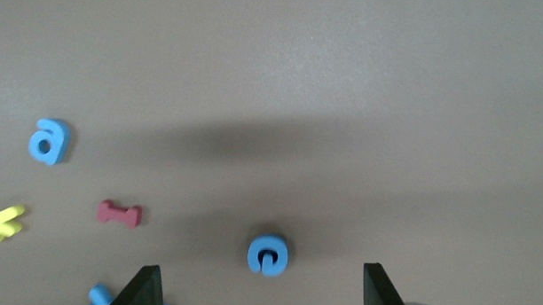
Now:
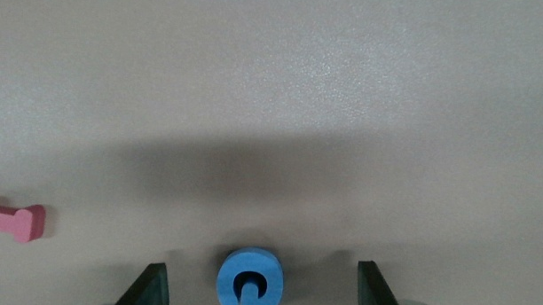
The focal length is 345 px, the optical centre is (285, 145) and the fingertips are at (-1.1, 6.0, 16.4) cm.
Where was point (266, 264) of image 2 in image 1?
[278, 244]
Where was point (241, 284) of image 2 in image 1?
[262, 256]
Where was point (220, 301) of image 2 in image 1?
[250, 265]
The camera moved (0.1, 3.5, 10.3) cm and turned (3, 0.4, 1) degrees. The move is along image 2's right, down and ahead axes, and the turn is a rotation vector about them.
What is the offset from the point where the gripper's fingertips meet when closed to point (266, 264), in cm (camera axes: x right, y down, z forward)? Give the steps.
Match in image 1: (278, 244)
Lens distortion: small, but the shift is too small to rely on once the turn is undone
Estimated depth ≈ 15.3 cm
Right of the camera = (x − centre x) × depth ÷ focal length = (266 − 285) × 15.3 ÷ 345 = -0.8 cm
Down from the camera = (y − centre y) × depth ÷ focal length = (264 − 145) × 15.3 ÷ 345 = 5.3 cm
Offset = (right, down, depth) − fingertips = (-0.8, 5.3, 15.3) − (-1.1, 6.0, 16.4) = (0.3, -0.7, -1.1) cm
If I closed now, would that point be between the fingertips? yes
